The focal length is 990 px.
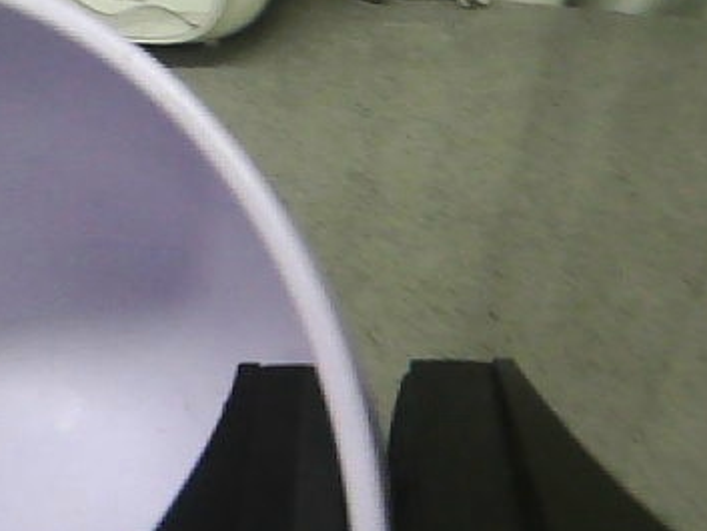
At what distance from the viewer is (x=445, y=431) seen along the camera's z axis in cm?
10.1

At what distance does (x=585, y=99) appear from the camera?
738 mm

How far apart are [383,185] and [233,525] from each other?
543mm

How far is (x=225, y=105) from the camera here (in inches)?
26.29

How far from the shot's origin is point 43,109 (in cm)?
12.8

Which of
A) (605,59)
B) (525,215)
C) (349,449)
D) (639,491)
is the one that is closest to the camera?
(349,449)

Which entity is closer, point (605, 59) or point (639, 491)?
point (639, 491)

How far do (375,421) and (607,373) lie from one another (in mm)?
446

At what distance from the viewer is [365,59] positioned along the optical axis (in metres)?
0.743

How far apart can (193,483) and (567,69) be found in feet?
2.384

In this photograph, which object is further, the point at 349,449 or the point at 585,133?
the point at 585,133

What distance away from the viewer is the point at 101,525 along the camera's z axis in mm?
152

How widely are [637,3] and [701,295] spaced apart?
15.05 inches

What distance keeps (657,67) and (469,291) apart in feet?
1.130

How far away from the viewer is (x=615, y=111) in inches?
28.63

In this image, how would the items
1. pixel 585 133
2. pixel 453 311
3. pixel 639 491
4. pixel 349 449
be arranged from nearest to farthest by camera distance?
pixel 349 449 → pixel 639 491 → pixel 453 311 → pixel 585 133

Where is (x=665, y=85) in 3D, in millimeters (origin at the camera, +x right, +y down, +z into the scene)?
(247, -142, 770)

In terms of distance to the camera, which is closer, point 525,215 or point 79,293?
point 79,293

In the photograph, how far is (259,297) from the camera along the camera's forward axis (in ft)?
0.434

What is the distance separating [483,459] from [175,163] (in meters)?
0.056

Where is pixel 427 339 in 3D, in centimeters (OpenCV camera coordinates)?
(3.9, 3.8, 52.2)

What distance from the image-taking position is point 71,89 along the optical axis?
0.403 feet

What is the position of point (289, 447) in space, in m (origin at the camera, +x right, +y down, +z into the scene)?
(-0.006, 0.017, 0.094)
